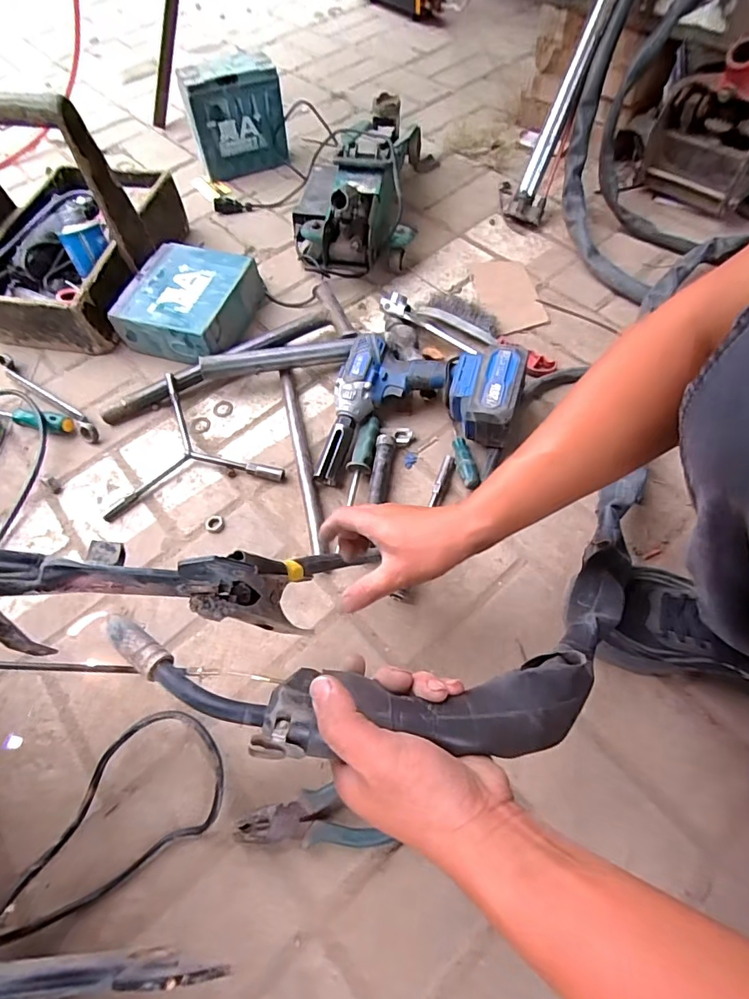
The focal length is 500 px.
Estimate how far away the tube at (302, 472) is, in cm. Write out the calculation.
Opposite edges: (287, 372), (320, 552)
Real size across the view ~ 24.5 cm
Size in the image = sqrt((320 - 287)**2 + (552 - 372)**2) = 183 px
Depth = focal length * real size / size in the image = 500 * 24.5 / 183 = 66.9 cm
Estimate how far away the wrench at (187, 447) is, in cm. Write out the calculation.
Opposite edges: (173, 375), (107, 522)
Real size across the view ~ 21.9 cm
Size in the image = sqrt((173 - 107)**2 + (522 - 375)**2) = 161 px
Depth = focal length * real size / size in the image = 500 * 21.9 / 161 = 68.0 cm
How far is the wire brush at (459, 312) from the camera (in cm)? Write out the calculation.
Opposite edges: (417, 304), (499, 335)
Real size across the view ~ 13.4 cm
Size in the image = sqrt((499 - 417)**2 + (335 - 304)**2) = 88 px
Depth = focal length * real size / size in the image = 500 * 13.4 / 88 = 76.1 cm
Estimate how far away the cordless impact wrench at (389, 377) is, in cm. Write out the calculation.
Opposite edges: (334, 399), (520, 399)
Real size across the view ~ 23.9 cm
Size in the image = 520 - 334 = 186 px
Depth = focal length * real size / size in the image = 500 * 23.9 / 186 = 64.2 cm
